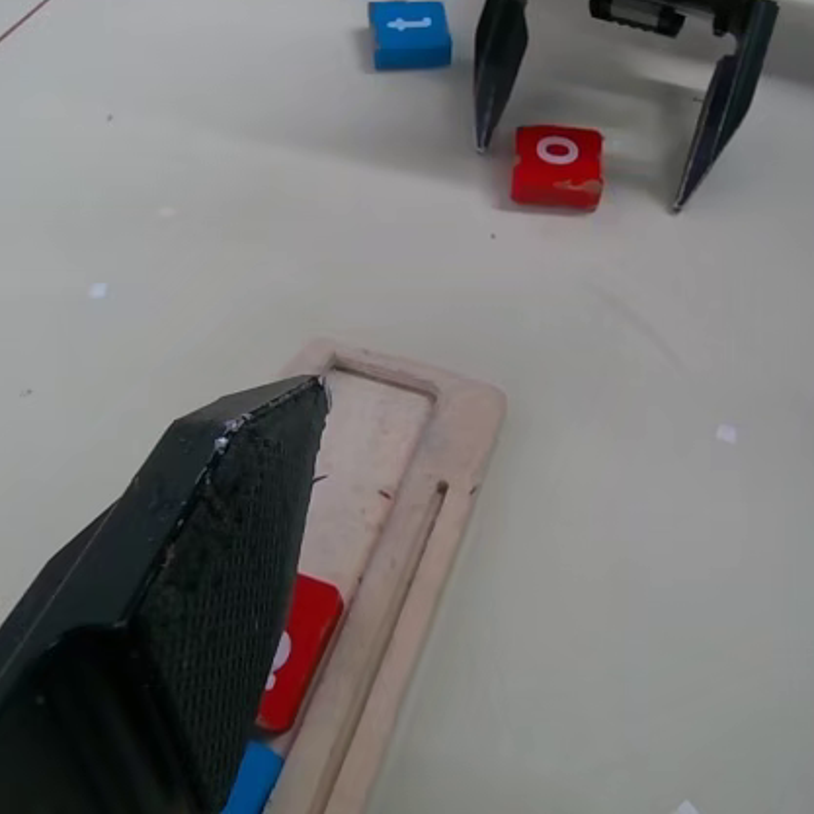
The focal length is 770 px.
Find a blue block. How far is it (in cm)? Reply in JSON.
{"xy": [412, 28], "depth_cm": 28.8}
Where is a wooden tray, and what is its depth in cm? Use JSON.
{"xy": [412, 428], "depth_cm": 20.0}
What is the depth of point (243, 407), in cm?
8.2
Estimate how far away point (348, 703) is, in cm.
16.1
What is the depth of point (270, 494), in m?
0.082
